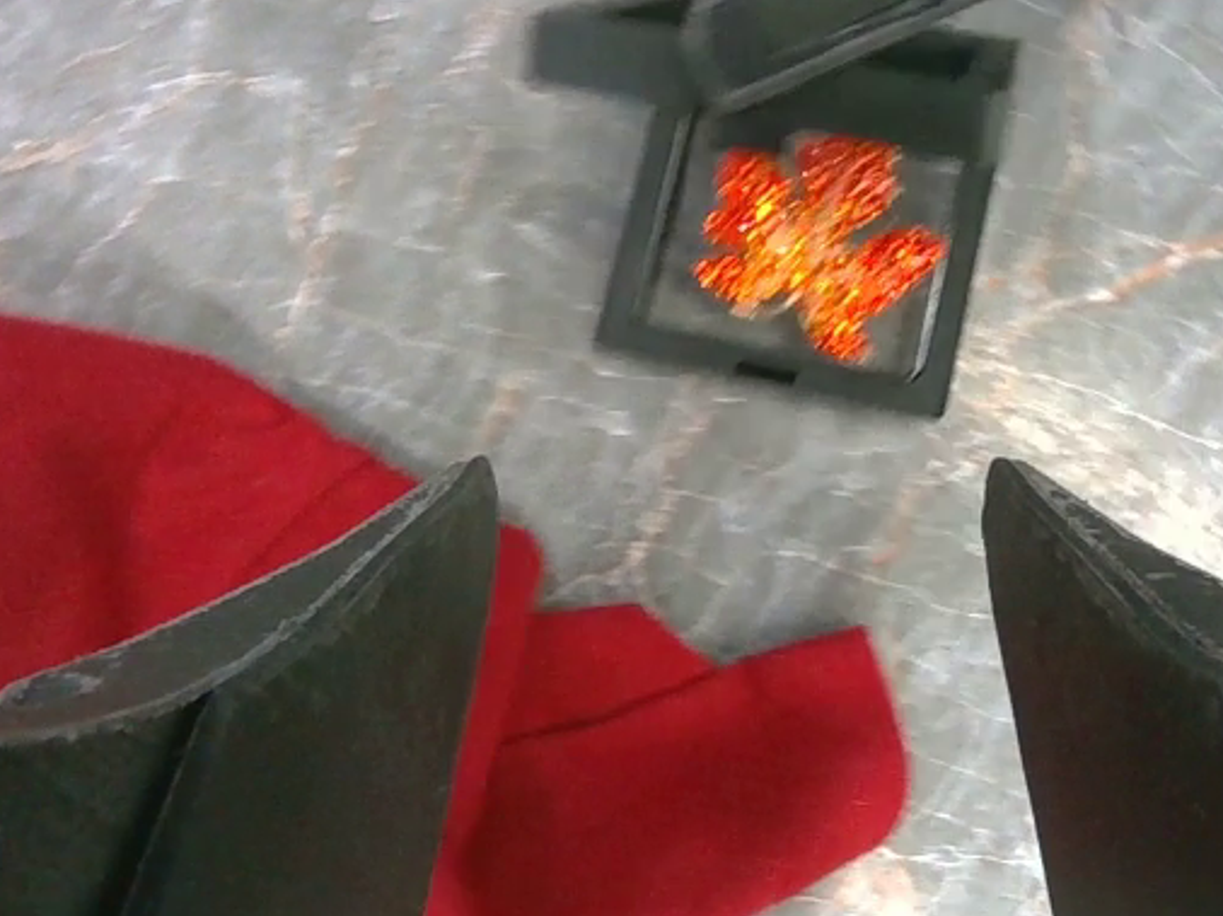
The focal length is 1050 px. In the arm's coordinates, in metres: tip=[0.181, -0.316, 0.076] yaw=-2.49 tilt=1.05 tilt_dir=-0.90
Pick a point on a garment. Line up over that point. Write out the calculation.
Garment: pixel (8, 487)
Where the gripper would land: (751, 502)
Error right in the image: about -0.115 m
Error up in the image: about 0.001 m
Image right, in the arm's axes = (cos(yaw), sin(yaw)) = (cos(-2.49), sin(-2.49)) = (-0.795, -0.606)
Image up, in the arm's axes = (-sin(yaw), cos(yaw)) = (0.606, -0.795)
Move = error right * image right + error up * image up = -0.115 * (-0.795, -0.606) + 0.001 * (0.606, -0.795) = (0.092, 0.069) m
Goal = tip + move = (0.181, -0.316) + (0.092, 0.069) = (0.273, -0.247) m
Distance to move = sqrt(0.092^2 + 0.069^2) = 0.115 m
Already lined up (within 0.02 m)? 0.115 >= 0.02, so no
